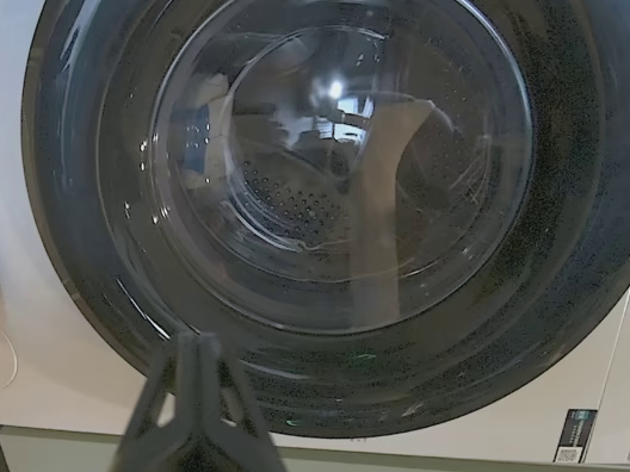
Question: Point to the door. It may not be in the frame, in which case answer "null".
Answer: (354,142)

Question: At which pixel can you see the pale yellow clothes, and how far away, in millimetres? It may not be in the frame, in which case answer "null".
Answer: null

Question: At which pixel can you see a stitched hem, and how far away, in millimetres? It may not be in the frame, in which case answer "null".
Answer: null

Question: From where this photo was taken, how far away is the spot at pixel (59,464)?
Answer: approx. 620 millimetres

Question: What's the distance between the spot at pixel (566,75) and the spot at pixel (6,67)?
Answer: approx. 417 millimetres

